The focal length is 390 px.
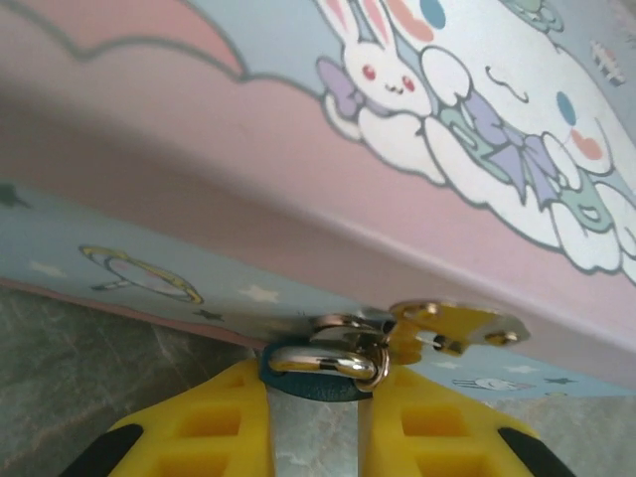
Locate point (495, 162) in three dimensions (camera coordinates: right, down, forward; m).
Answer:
(0.024, -0.010, 0.052)

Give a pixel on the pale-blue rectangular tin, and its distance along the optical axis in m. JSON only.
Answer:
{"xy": [199, 268], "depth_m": 0.056}

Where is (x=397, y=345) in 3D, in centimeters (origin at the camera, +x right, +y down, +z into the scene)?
(1.5, 1.9, 7.0)

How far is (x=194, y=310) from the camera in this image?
0.252 feet

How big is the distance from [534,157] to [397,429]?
48 mm

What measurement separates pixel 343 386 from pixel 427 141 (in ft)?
0.181

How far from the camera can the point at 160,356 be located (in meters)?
0.109

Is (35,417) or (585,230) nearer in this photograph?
(585,230)

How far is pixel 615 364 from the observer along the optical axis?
65mm

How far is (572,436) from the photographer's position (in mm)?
180

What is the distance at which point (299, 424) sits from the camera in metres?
0.122

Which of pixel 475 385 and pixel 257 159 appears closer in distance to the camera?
pixel 257 159

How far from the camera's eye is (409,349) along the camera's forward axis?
71mm

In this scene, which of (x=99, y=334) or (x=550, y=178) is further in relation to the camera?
(x=99, y=334)

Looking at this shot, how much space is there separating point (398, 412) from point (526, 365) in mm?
27

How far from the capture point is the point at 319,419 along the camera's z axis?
0.126 m

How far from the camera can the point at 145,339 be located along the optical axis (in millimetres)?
108

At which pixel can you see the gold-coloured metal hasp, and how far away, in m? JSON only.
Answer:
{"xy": [452, 326], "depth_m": 0.058}

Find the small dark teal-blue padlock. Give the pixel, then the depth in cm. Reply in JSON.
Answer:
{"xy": [310, 387], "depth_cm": 8.1}
